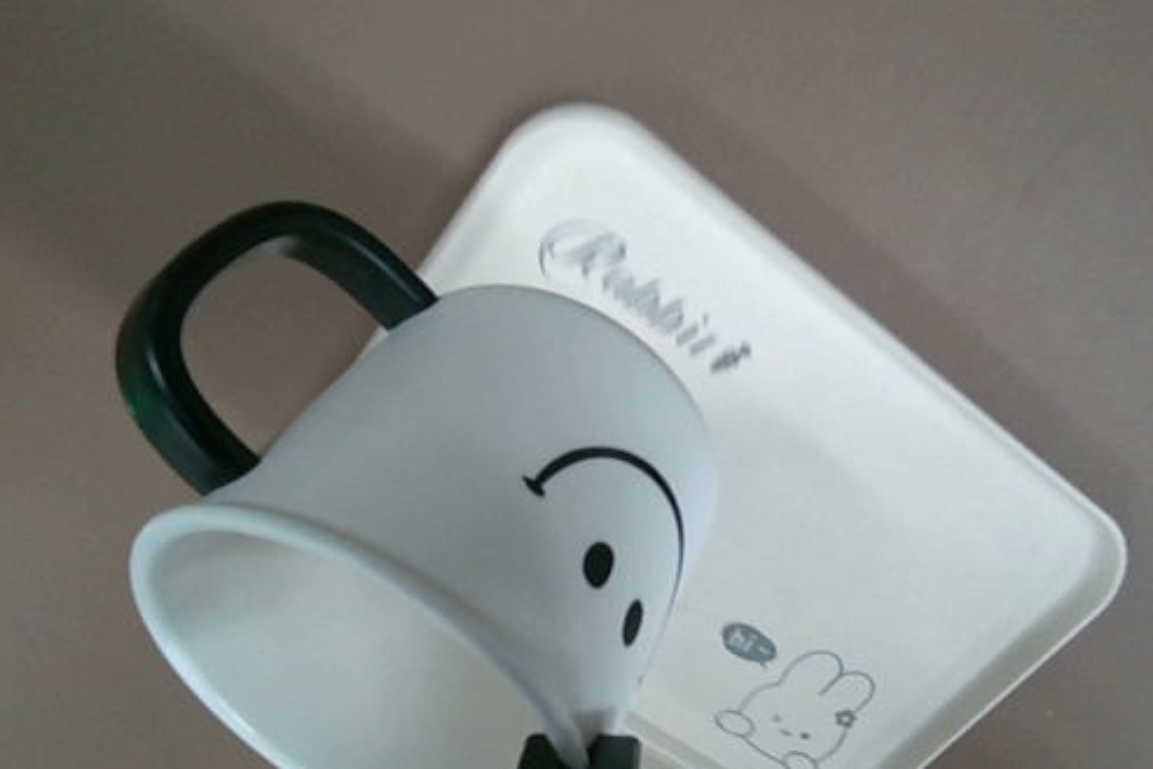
<question>If the cup at (445, 566) stays put, which way does the tray at (901, 562) go to reach it, right or left?</question>
<answer>left</answer>
<question>to bring the tray at (901, 562) to the cup at (445, 566), closer to camera or farther from camera?</question>
<answer>closer</answer>
<question>Is the cup at (445, 566) slimmer than 40 mm? Yes or no?</question>
<answer>No</answer>
